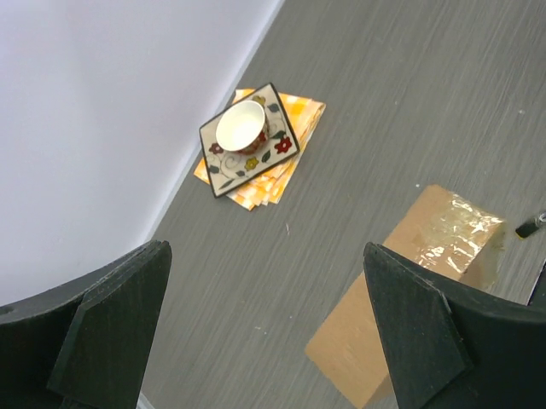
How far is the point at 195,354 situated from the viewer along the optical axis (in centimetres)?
64.0

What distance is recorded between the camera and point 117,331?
98 millimetres

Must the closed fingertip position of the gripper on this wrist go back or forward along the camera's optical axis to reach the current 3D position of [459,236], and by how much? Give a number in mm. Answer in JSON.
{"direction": "forward", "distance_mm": 107}

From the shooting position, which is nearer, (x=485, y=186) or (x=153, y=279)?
(x=153, y=279)

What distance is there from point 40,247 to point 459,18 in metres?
0.914

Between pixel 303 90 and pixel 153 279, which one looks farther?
pixel 303 90

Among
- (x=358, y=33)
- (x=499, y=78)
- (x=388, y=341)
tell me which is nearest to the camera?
(x=388, y=341)

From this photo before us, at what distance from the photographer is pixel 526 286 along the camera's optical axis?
43.5 cm

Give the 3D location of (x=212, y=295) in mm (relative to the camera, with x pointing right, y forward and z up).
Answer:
(-121, 666, -177)

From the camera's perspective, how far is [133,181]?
29.83 inches

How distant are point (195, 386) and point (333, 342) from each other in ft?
1.478

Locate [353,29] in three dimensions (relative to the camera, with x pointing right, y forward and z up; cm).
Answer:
(17.5, 72.9, 38.8)

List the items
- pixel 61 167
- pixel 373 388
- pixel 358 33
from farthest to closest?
pixel 358 33
pixel 61 167
pixel 373 388

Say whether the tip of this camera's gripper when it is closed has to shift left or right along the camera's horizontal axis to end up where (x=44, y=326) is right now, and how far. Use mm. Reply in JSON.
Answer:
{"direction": "left", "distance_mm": 43}

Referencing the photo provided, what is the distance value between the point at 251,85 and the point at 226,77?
0.264 feet

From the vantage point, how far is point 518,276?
44.3 centimetres

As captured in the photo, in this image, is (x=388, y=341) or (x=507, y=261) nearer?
(x=388, y=341)

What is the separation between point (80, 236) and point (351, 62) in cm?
68.1

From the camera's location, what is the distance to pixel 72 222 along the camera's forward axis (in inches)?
26.99

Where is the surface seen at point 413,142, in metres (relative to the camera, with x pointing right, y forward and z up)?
(0.241, 0.577, 0.110)

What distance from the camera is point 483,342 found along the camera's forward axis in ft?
0.218

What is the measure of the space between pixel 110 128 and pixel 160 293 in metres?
0.644

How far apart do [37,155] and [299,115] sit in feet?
1.638

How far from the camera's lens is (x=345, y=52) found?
717 mm

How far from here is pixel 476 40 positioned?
23.03 inches

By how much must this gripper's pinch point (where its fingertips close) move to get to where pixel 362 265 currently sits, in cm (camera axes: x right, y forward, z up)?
(14.8, 39.8, -7.8)

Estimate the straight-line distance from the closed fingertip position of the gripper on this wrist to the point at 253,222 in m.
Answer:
0.532
